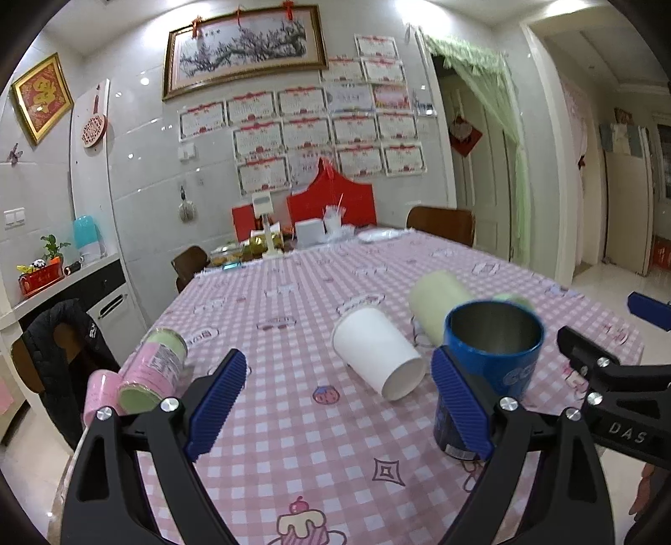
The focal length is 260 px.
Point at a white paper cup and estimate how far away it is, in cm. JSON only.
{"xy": [367, 341], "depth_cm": 24.0}
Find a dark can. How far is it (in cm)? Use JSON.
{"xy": [446, 434], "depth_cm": 15.0}
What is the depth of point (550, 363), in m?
0.210
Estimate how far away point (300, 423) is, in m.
0.218
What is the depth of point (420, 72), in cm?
121.2
